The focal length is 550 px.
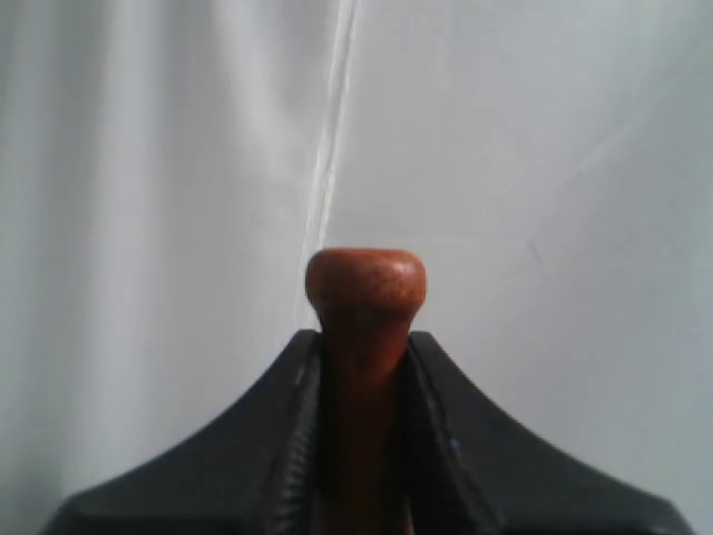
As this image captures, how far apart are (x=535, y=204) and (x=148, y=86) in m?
0.420

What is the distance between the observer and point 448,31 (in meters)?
0.531

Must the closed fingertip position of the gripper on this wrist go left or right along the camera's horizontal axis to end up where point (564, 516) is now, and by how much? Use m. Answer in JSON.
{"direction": "right", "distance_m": 0.018}

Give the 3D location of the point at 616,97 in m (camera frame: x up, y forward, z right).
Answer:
(0.128, 0.482, 0.227)

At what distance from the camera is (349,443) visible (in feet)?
0.236

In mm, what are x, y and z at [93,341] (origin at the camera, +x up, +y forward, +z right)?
(-110, 632, -300)

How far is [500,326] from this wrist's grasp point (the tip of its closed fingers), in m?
0.416

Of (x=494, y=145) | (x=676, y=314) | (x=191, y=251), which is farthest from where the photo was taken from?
(x=191, y=251)

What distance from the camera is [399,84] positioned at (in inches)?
21.41

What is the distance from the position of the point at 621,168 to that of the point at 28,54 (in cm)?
62.4

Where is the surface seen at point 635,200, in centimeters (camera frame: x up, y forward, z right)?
(3.9, 47.4, 23.9)

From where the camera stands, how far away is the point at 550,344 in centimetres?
49.6

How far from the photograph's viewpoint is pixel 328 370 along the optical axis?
0.095 m

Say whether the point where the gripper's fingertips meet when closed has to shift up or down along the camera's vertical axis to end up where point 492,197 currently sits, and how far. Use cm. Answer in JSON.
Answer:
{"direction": "up", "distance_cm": 7.8}

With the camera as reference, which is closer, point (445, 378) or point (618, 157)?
point (445, 378)

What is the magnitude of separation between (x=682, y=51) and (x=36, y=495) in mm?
830

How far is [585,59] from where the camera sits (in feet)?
1.613

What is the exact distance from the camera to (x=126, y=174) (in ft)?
2.010

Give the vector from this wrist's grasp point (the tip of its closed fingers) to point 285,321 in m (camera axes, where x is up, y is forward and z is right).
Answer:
(-0.046, 0.450, -0.075)

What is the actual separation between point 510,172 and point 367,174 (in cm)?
13.9

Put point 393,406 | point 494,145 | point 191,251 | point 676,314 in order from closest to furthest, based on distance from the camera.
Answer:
point 393,406 < point 676,314 < point 494,145 < point 191,251

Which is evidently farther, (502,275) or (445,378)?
(502,275)

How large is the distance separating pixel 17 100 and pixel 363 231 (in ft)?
1.432

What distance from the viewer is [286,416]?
8.0cm

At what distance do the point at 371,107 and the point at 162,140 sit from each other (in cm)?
23.5

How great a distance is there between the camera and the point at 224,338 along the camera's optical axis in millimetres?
589

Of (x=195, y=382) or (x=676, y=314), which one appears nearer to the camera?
(x=676, y=314)
